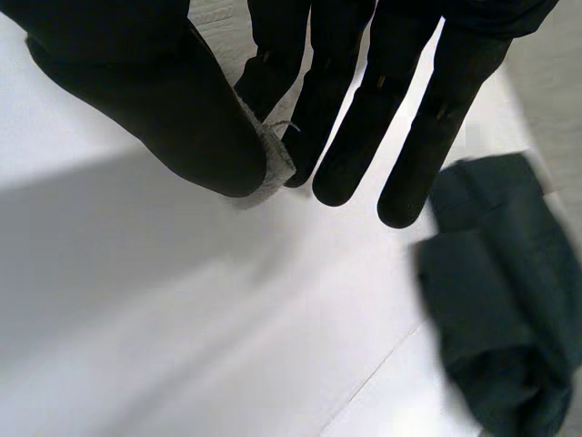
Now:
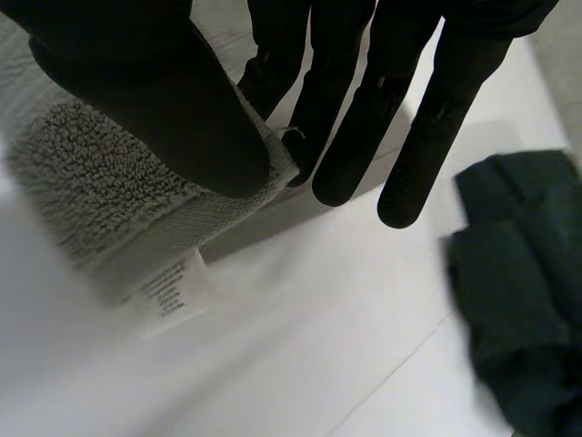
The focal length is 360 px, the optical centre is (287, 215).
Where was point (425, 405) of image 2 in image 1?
[398, 411]
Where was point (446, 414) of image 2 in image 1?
[418, 418]
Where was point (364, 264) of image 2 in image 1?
[336, 276]
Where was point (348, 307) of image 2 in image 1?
[321, 320]
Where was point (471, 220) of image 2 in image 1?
[440, 228]
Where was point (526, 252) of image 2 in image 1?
[491, 259]
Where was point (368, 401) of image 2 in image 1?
[343, 411]
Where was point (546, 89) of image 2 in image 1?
[510, 93]
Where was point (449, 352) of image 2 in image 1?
[421, 357]
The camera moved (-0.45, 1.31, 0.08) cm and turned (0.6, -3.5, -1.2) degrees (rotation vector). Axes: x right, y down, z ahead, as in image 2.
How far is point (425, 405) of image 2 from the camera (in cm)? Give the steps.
Match in image 1: (398, 411)
Lens distortion: small
With the camera's turn undone = (398, 411) rotated by (-0.6, 3.5, 1.2) degrees = (419, 423)
Shift in y = 423 - 405 = 18 px
Pixels from centre = 423 - 215 = 208 px
Depth = (focal length * move down - pixels from centre * move ahead) / shift = (360 * 1.31 - 208 * 0.08) / 18 = (471.6 - 16.64) / 18 = 454.96 / 18 = 25.3 cm
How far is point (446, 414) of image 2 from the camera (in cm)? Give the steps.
Match in image 1: (418, 418)
Lens distortion: small
With the camera's turn undone = (418, 418) rotated by (-0.6, 3.5, 1.2) degrees = (440, 431)
Shift in y = 431 - 414 = 17 px
Pixels from centre = 431 - 215 = 216 px
Depth = (focal length * move down - pixels from centre * move ahead) / shift = (360 * 1.31 - 216 * 0.08) / 17 = (471.6 - 17.28) / 17 = 454.32 / 17 = 26.7 cm
